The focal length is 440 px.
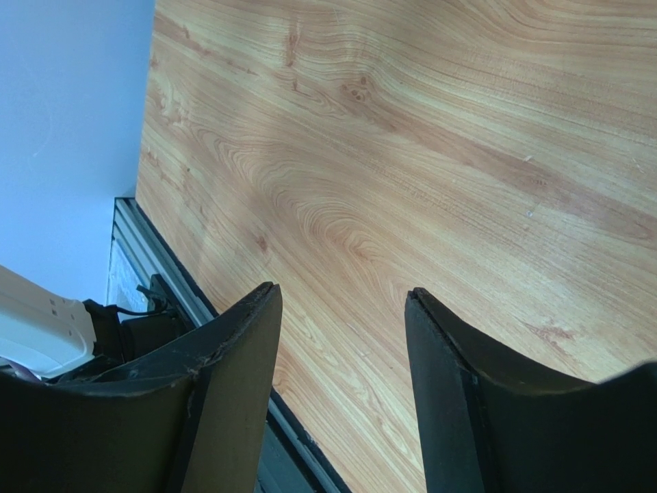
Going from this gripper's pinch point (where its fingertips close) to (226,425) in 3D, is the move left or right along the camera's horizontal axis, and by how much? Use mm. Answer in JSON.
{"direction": "left", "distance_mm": 24}

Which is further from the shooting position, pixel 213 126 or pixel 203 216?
pixel 203 216

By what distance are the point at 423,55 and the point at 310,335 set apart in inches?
8.86

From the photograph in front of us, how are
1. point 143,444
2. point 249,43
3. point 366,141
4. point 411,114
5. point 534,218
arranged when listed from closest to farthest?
point 143,444 < point 534,218 < point 411,114 < point 366,141 < point 249,43

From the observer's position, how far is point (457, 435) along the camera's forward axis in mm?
79

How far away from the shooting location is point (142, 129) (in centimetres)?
63.2

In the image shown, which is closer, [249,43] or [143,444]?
[143,444]

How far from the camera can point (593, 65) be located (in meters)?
0.19

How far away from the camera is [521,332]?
224 millimetres

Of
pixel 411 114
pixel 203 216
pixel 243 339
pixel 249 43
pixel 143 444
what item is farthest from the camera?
pixel 203 216

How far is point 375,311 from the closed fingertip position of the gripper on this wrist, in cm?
16.0

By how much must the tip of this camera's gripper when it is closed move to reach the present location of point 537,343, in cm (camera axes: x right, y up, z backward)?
(10.1, -3.2, -6.8)

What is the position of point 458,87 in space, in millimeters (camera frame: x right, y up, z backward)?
(72, 87, -241)

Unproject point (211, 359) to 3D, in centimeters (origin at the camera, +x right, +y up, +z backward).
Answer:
(-2.3, -2.2, -8.7)

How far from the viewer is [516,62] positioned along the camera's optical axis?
21.5 cm

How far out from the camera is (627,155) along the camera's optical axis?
0.18 metres

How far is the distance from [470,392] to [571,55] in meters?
0.19

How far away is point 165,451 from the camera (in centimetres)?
6.1

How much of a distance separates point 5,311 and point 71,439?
372mm

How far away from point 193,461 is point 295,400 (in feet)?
1.09

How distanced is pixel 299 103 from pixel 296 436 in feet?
0.94

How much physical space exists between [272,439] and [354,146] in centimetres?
28.5

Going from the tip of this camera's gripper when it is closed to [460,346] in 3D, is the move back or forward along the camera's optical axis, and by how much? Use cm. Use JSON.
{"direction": "back", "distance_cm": 5.8}

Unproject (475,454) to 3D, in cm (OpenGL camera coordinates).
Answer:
(2.3, -3.3, -6.8)

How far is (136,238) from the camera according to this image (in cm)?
67.8

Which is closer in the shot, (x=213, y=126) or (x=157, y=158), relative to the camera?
(x=213, y=126)

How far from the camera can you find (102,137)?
66.8 centimetres
